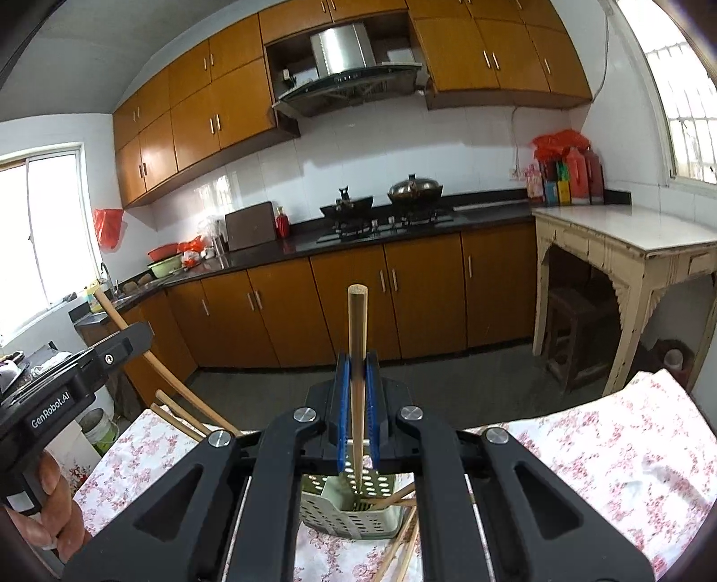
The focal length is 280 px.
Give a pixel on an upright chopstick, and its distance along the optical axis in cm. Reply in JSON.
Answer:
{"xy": [357, 327], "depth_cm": 10.8}

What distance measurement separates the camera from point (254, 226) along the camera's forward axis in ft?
6.24

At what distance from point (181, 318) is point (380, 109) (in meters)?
2.00

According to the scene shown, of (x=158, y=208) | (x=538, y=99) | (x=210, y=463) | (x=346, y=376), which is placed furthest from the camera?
(x=158, y=208)

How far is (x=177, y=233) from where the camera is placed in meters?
2.10

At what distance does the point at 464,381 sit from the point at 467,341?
24.8cm

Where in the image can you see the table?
(628, 453)

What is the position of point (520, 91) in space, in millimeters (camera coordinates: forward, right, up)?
(1079, 939, 1161)

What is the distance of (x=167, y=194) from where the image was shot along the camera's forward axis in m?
1.96

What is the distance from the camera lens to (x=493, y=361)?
1.39 meters

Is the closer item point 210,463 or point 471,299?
point 210,463

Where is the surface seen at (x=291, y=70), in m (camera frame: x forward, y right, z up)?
(1.478, -0.478, 1.587)

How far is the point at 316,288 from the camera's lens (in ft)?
4.76

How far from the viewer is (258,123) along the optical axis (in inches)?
52.77

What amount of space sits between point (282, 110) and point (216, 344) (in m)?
1.59

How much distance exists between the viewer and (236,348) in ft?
5.56

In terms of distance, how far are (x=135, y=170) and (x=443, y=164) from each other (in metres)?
2.38

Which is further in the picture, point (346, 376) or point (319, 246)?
point (319, 246)

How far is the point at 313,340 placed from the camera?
1.58 meters
